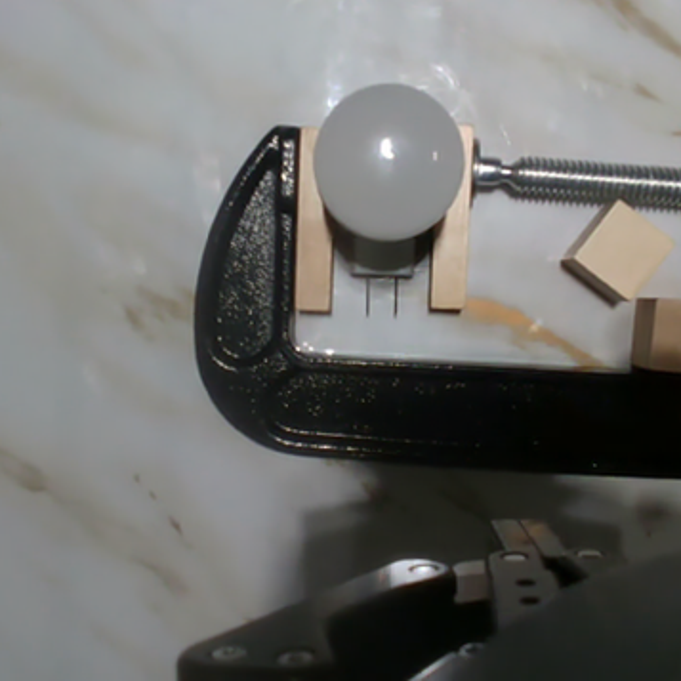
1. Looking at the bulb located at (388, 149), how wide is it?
Roughly 0.047 m.
